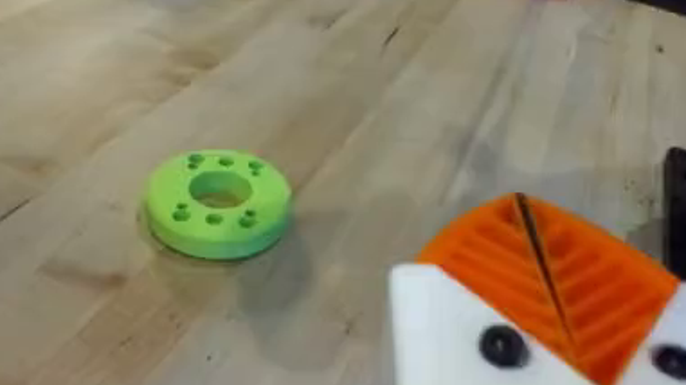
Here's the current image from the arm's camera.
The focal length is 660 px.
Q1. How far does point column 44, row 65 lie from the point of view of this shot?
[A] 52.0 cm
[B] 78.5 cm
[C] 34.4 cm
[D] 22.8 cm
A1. A

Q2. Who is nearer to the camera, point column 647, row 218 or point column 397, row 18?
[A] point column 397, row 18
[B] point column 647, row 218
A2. B

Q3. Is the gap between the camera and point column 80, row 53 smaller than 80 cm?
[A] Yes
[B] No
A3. A

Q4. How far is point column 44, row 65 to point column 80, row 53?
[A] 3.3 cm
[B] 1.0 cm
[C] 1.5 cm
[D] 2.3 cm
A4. A

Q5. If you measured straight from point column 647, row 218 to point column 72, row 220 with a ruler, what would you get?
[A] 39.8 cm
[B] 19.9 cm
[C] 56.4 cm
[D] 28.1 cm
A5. A

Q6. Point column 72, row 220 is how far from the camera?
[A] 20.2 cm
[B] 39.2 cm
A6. B

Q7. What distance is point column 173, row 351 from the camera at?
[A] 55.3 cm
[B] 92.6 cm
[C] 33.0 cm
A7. C

